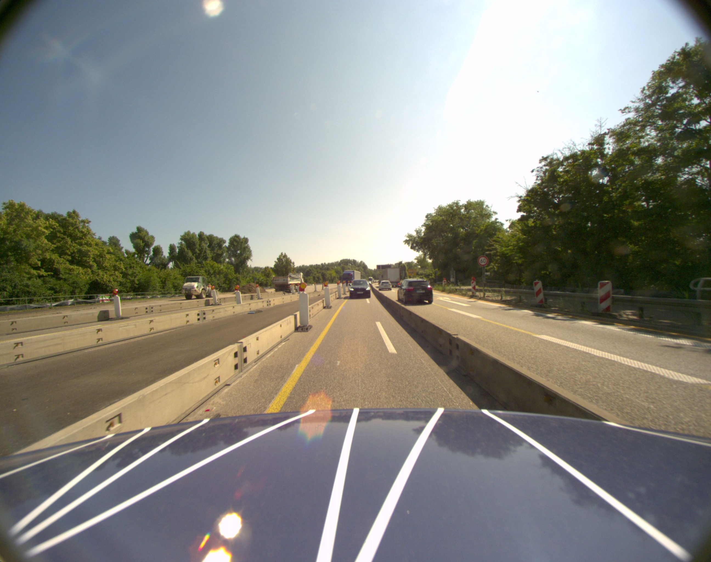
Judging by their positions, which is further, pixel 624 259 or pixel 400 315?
pixel 624 259

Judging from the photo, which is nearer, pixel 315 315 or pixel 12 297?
pixel 315 315

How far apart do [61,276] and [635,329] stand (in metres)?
40.2

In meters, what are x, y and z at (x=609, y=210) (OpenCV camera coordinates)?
(12.56, -3.63, 12.39)

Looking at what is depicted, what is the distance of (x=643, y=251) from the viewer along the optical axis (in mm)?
11774

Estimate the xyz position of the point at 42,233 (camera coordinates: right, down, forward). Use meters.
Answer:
(-24.80, -3.94, 19.67)

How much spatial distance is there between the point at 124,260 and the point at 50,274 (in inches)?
508

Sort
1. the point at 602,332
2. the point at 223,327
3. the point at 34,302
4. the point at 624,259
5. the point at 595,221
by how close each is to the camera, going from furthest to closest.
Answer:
the point at 34,302, the point at 624,259, the point at 595,221, the point at 223,327, the point at 602,332

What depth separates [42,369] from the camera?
5511 mm

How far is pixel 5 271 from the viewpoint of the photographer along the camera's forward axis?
59.0ft

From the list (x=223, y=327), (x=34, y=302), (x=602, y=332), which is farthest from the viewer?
(x=34, y=302)

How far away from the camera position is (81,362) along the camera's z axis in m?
5.90

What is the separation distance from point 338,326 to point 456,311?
265 inches

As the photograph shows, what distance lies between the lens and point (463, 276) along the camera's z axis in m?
45.2

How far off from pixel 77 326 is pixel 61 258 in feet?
72.1

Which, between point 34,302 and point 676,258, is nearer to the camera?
point 676,258

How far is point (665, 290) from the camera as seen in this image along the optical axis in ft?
36.3

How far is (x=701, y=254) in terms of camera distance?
9.78 meters

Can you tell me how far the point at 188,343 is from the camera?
295 inches

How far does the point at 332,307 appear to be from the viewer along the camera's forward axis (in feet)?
52.5

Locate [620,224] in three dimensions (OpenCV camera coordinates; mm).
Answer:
(13208, -2989, 12531)

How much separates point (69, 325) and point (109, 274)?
80.2 feet

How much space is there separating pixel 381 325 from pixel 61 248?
36166 millimetres
